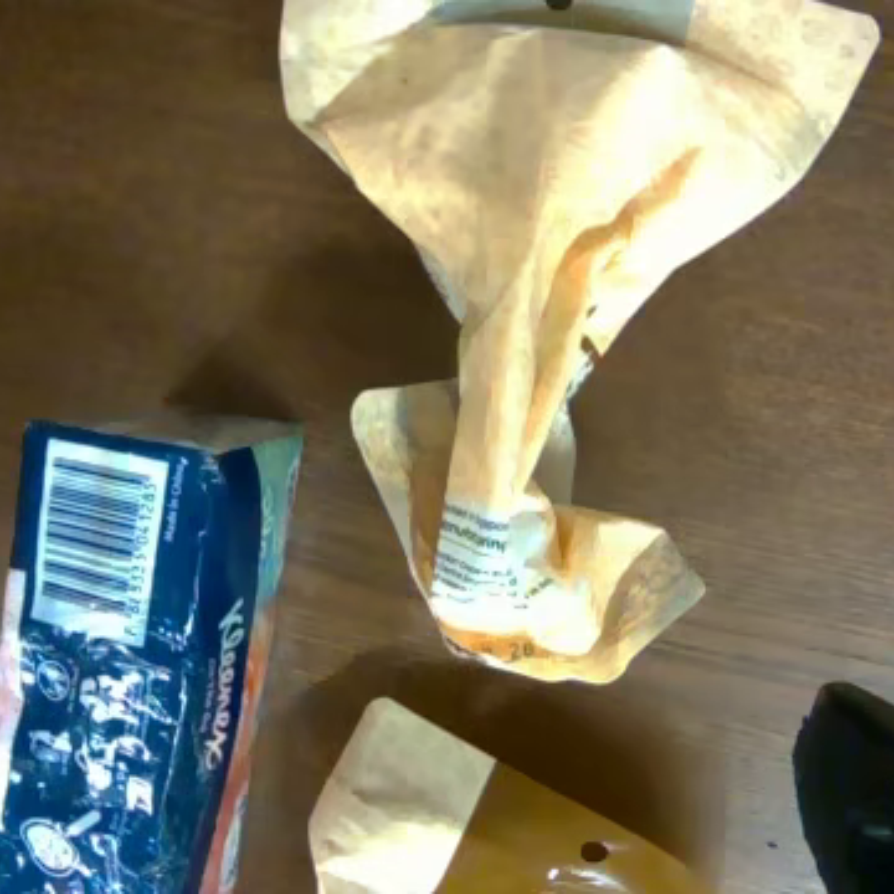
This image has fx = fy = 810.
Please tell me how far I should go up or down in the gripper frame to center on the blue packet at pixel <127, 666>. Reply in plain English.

In the end effector's frame, the vertical correction needed to align with the blue packet at pixel <127, 666> is 6.0 cm down.

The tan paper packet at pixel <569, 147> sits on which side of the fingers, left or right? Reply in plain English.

The tan paper packet at pixel <569, 147> lies to the gripper's right.

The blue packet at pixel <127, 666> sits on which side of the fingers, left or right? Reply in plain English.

The blue packet at pixel <127, 666> lies to the gripper's left.

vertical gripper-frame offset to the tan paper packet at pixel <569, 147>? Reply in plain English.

In the wrist camera image, the vertical offset of the tan paper packet at pixel <569, 147> from the gripper's pointing line is 5.2 cm up.

